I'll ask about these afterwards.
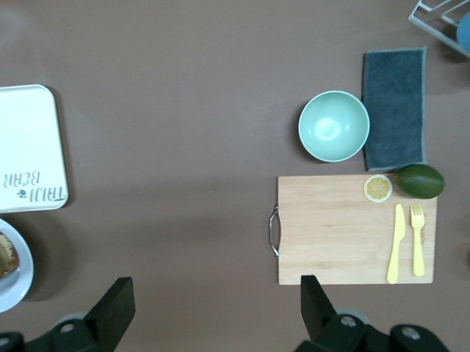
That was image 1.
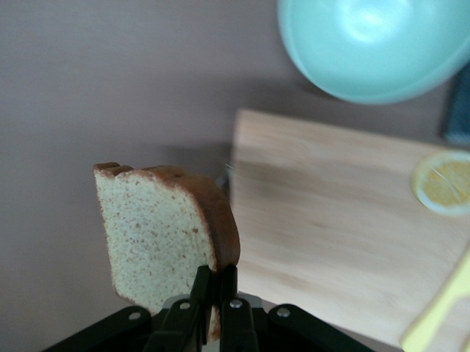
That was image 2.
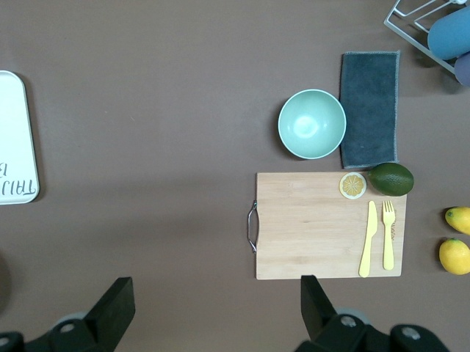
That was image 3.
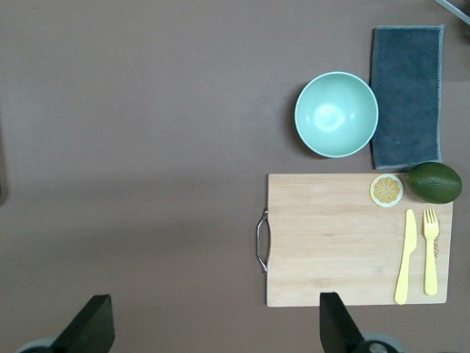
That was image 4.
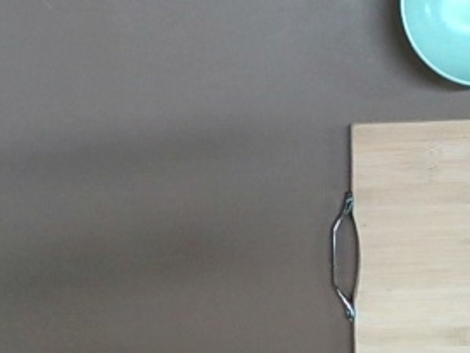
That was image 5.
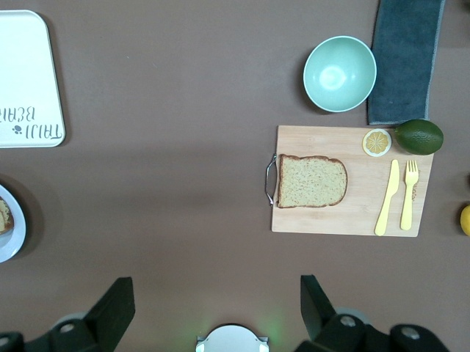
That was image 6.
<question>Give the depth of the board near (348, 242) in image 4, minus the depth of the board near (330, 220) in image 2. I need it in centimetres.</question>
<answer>31.0</answer>
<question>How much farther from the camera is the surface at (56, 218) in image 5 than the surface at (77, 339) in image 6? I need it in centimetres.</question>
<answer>50.9</answer>
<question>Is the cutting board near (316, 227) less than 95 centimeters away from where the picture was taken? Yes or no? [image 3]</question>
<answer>Yes</answer>
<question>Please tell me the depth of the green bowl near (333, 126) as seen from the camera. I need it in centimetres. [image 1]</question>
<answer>57.4</answer>
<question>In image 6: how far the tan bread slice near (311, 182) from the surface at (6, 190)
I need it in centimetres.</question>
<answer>68.7</answer>
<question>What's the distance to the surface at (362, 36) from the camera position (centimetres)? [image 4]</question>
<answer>58.0</answer>
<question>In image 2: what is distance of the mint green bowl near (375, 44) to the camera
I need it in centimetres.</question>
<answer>23.6</answer>
